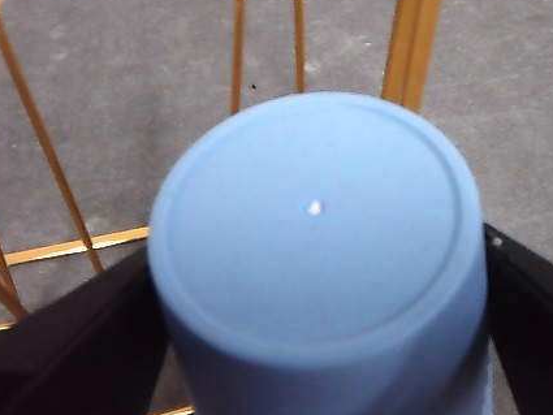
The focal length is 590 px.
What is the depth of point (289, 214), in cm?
9.6
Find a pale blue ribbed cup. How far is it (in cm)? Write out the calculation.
Location: (315, 242)
Edges: (153, 276), (483, 261)
Apparent size = sqrt((483 - 153)^2 + (276 - 261)^2) = 330 px
Physical size: about 5.1 cm
Distance from the camera = focal length * physical size / apparent size = 590 * 5.1 / 330 = 9.1 cm
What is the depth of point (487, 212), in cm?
29.6
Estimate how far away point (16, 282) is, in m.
0.267
